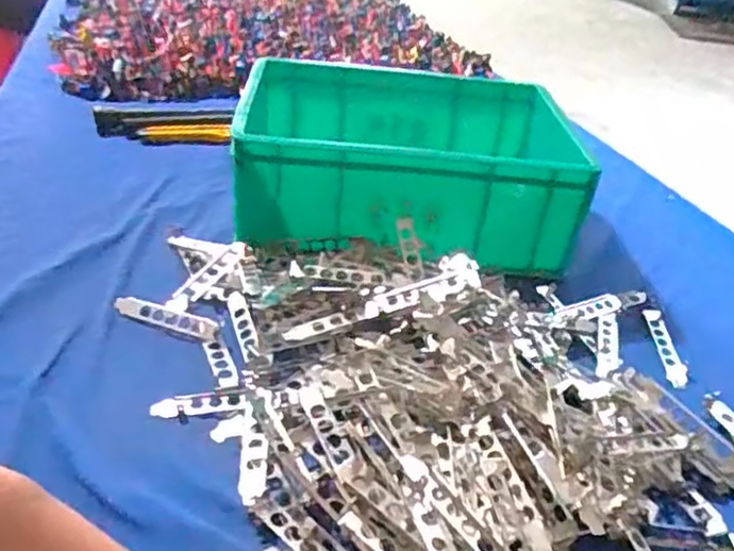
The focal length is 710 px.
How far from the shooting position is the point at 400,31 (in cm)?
182.3

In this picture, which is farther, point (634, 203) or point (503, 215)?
point (634, 203)

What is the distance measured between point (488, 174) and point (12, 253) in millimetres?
524

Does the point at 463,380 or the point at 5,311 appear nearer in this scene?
the point at 463,380

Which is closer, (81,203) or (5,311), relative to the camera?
(5,311)

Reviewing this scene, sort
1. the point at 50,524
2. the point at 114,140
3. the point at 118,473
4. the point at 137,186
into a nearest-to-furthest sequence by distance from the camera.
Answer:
the point at 50,524 → the point at 118,473 → the point at 137,186 → the point at 114,140

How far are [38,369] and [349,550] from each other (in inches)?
12.78

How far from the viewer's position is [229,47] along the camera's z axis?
4.759 ft

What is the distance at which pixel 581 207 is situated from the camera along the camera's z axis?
81.1 cm

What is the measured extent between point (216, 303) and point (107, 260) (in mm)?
139

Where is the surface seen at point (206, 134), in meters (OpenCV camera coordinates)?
(-0.252, -0.222, 1.120)

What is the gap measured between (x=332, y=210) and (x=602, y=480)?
0.40 m

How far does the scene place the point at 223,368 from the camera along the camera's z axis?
633 millimetres

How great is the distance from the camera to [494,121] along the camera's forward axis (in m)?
1.04

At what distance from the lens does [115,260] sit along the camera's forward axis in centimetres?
77.2

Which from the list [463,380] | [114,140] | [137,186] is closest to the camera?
[463,380]

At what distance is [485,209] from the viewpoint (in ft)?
2.64

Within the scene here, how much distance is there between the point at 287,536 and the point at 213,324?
0.827 ft

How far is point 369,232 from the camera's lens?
804 mm

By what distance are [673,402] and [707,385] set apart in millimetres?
77

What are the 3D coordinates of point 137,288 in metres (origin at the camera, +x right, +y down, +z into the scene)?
(-0.236, 0.014, 0.731)

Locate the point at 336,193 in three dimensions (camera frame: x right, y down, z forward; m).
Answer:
(-0.033, -0.091, 0.780)

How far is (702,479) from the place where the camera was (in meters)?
0.57
